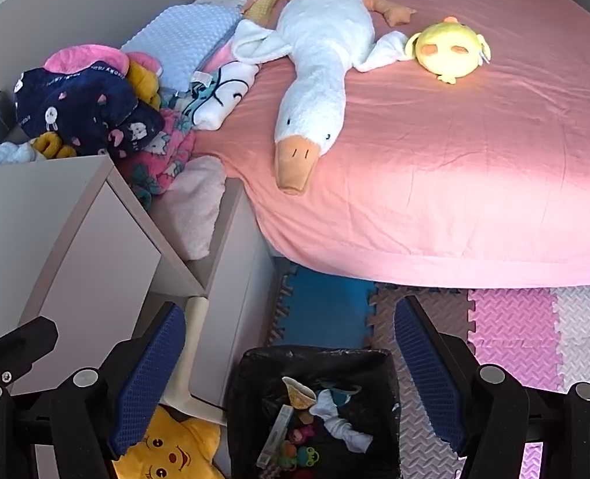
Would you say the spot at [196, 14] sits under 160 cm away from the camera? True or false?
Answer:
true
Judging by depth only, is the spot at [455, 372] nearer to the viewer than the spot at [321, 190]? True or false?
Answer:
true
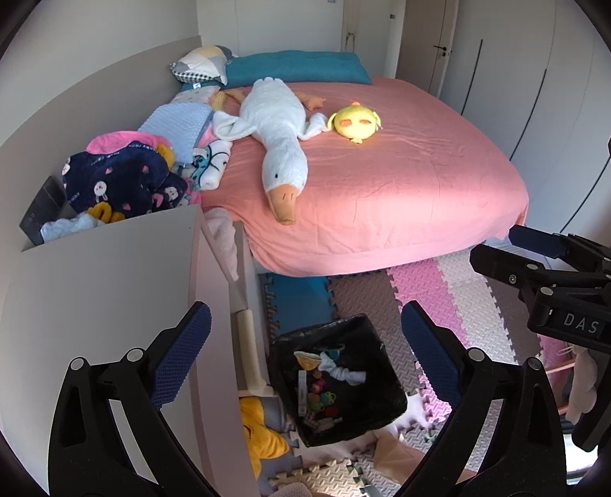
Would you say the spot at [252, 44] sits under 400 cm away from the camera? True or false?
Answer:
true
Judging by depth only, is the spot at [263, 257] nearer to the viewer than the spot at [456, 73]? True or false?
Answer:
true
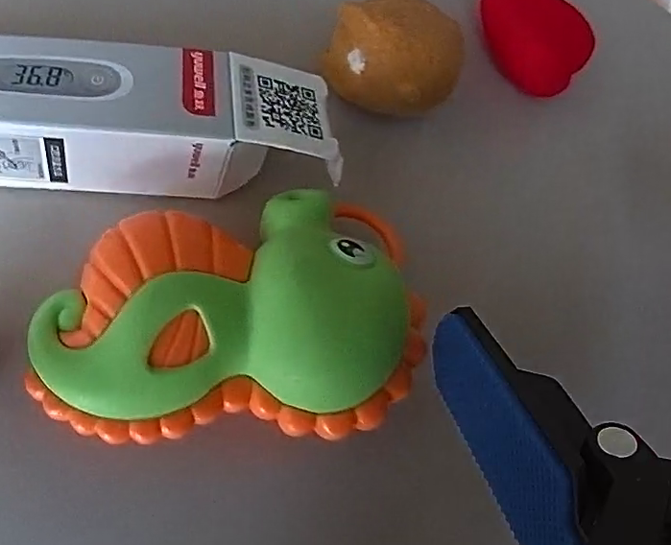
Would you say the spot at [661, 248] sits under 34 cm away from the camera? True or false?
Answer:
true
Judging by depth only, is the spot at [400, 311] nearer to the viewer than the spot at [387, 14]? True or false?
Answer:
true
